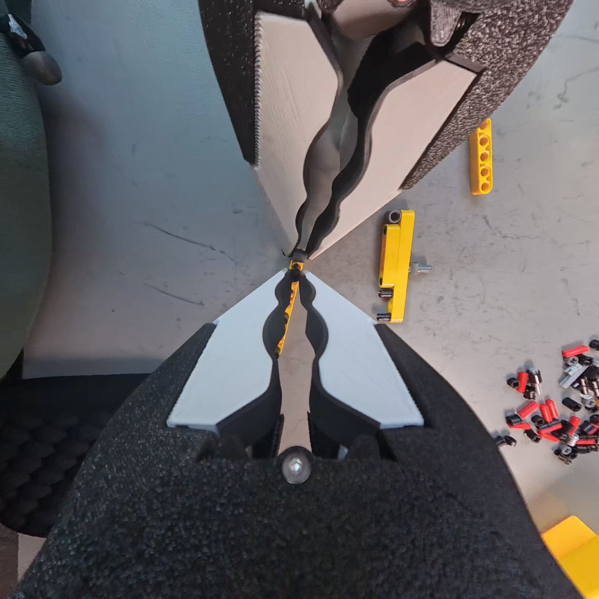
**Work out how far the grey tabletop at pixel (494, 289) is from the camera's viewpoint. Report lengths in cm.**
From the viewpoint of this photo, the grey tabletop at pixel (494, 289) is 17.8 cm away.

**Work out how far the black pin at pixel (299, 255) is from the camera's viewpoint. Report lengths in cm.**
From the viewpoint of this photo, the black pin at pixel (299, 255) is 15.1 cm away.

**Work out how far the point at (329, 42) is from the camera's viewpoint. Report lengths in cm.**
From the viewpoint of this photo, the point at (329, 42) is 7.3 cm away.

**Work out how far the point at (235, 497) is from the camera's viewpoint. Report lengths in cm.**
From the viewpoint of this photo, the point at (235, 497) is 4.8 cm away.

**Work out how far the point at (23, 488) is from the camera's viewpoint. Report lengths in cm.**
From the viewpoint of this photo, the point at (23, 488) is 17.8 cm away.

